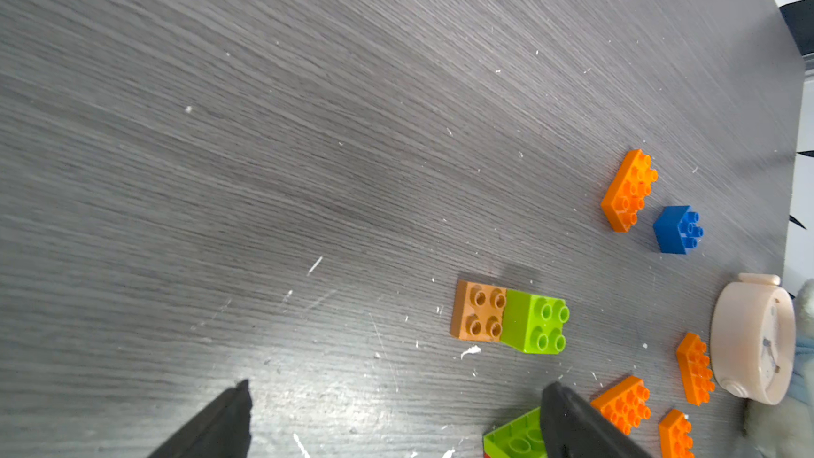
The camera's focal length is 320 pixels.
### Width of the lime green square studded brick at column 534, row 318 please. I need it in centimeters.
3.7 cm.

